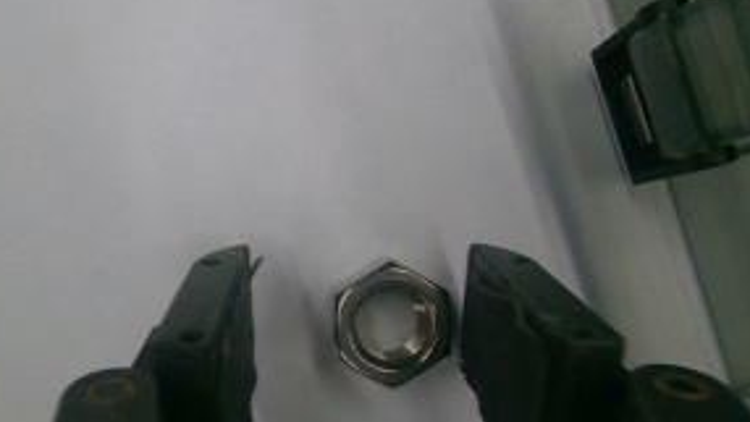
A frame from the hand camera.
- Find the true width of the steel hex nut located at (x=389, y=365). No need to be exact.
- 2 centimetres
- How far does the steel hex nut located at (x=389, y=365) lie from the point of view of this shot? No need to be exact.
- 10 centimetres
